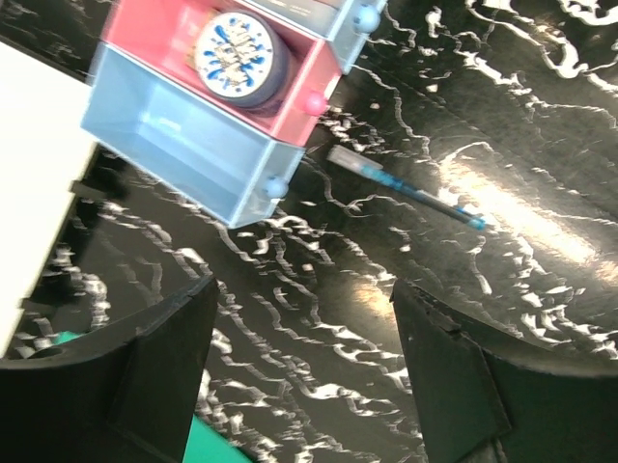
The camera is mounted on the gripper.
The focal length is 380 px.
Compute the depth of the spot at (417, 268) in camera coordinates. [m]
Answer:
0.330 m
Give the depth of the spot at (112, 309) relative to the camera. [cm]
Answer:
41.1 cm
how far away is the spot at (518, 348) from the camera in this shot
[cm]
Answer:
8.0 cm
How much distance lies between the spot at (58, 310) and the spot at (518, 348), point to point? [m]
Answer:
0.488 m
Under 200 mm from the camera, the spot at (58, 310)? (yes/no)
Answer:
No
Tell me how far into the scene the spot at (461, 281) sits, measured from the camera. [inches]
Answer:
12.7 in
